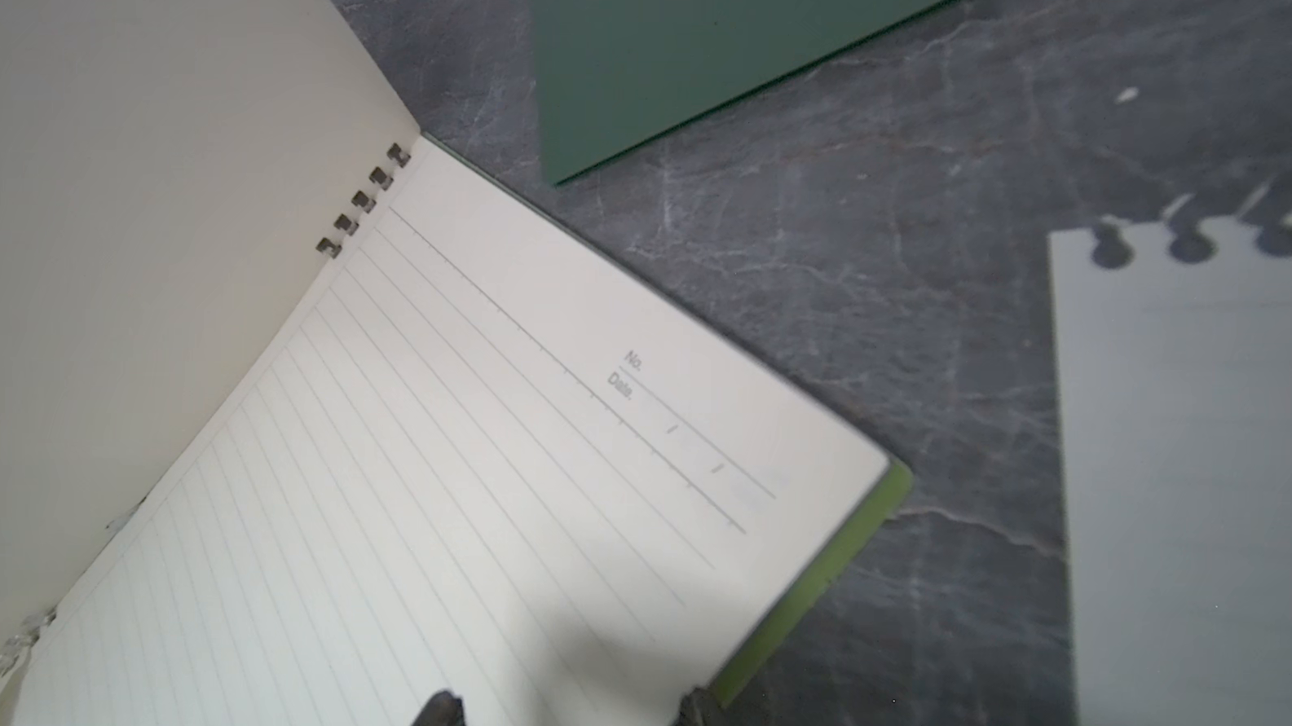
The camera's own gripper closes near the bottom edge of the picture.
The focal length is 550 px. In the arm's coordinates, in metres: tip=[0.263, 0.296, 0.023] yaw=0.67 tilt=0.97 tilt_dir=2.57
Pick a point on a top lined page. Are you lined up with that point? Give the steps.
Top lined page: at (507, 496)
Spot straight below the gripper: (601, 714)
Error right in the picture ≈ -0.022 m
Error up in the picture ≈ 0.042 m
Picture right, in the arm's axes = (cos(yaw), sin(yaw)) = (cos(0.67), sin(0.67)) = (0.784, 0.621)
Picture up, in the arm's axes = (-sin(yaw), cos(yaw)) = (-0.621, 0.784)
Move = error right · picture right + error up · picture up = -0.022 · (0.784, 0.621) + 0.042 · (-0.621, 0.784) = (-0.043, 0.019) m
Target = tip + move = (0.263, 0.296) + (-0.043, 0.019) = (0.220, 0.315) m
Distance to move = √((-0.043)² + 0.019²) = 0.047 m
Lined up (within 0.02 m)? 0.047 ≥ 0.02, so no
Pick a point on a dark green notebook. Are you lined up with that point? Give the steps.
Dark green notebook: at (681, 11)
Spot straight below the gripper: (601, 714)
Error right in the picture ≈ 0.031 m
Error up in the picture ≈ 0.168 m
Picture right, in the arm's axes = (cos(yaw), sin(yaw)) = (cos(0.67), sin(0.67)) = (0.784, 0.621)
Picture up, in the arm's axes = (-sin(yaw), cos(yaw)) = (-0.621, 0.784)
Move = error right · picture right + error up · picture up = 0.031 · (0.784, 0.621) + 0.168 · (-0.621, 0.784) = (-0.080, 0.151) m
Target = tip + move = (0.263, 0.296) + (-0.080, 0.151) = (0.183, 0.447) m
Distance to move = √((-0.080)² + 0.151²) = 0.171 m
Lined up (within 0.02 m)? 0.171 ≥ 0.02, so no
